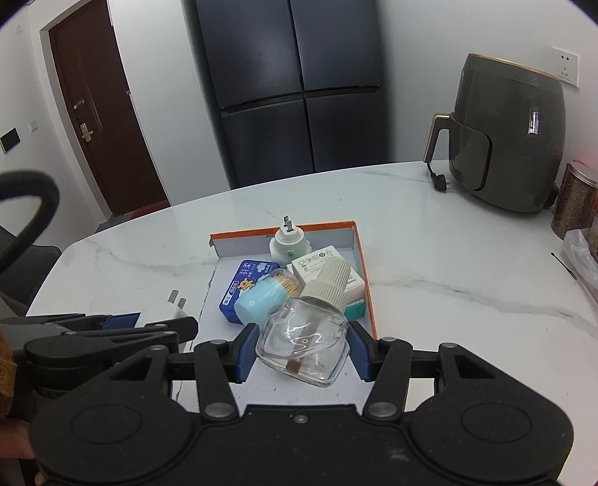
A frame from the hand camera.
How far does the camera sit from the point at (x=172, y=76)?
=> 95.0 cm
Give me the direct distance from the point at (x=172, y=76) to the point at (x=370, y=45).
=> 93.1 cm
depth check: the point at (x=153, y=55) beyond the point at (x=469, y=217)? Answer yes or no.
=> yes
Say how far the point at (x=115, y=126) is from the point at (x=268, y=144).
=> 154.3 cm
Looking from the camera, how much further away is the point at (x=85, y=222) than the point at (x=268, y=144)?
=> 61.5 cm
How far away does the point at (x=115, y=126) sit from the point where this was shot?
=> 172.9 cm
